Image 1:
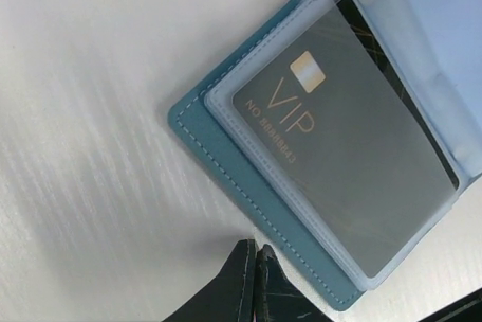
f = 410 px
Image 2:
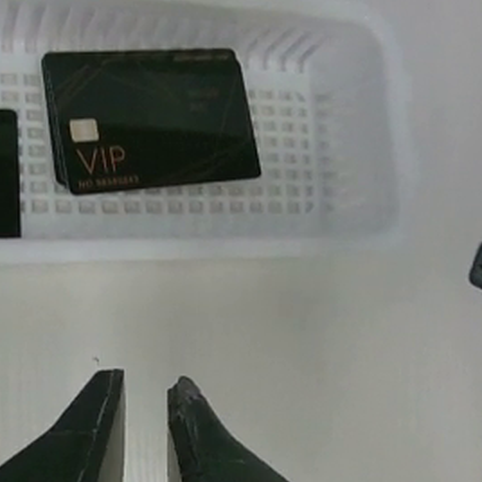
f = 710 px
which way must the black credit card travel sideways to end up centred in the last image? Right
